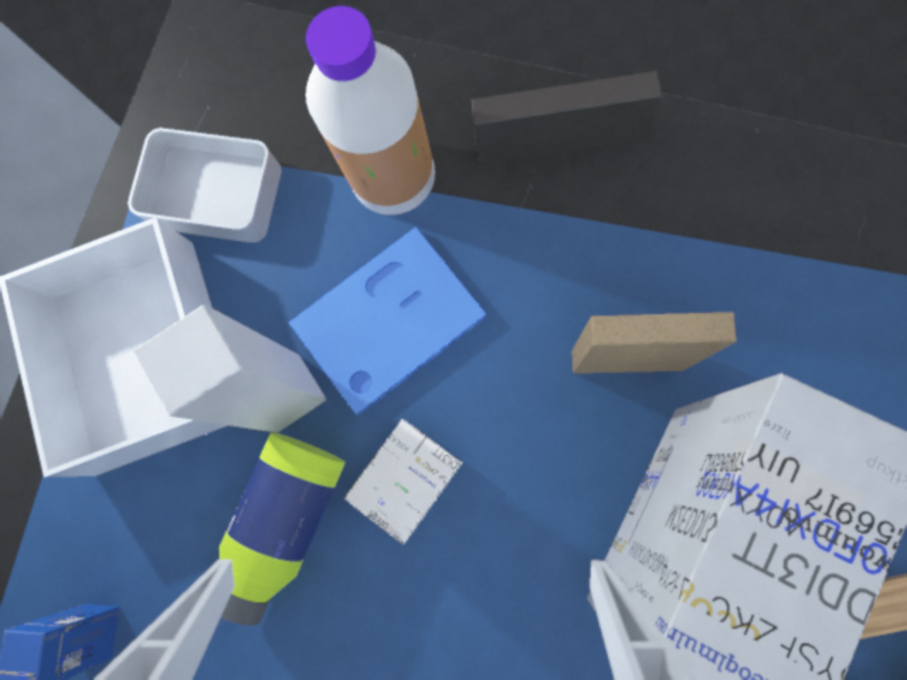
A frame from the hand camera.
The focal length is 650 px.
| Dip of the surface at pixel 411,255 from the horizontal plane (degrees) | 0 |
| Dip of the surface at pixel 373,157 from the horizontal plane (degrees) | 90 |
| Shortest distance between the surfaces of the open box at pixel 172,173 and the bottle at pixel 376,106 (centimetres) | 5 |
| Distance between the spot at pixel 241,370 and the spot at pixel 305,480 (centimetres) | 10 |
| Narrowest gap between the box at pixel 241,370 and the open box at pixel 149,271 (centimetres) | 1 |
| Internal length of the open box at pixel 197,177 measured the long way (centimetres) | 8 |
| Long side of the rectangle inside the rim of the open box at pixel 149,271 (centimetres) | 12 |
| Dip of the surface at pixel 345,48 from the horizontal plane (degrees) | 0 |
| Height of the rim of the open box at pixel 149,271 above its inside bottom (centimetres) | 4 |
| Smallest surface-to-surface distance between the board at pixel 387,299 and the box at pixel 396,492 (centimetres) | 2 |
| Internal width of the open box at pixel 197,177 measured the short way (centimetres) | 6 |
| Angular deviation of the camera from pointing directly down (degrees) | 12 |
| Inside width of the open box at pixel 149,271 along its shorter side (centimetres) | 10 |
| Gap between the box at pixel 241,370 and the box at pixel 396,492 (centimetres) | 5 |
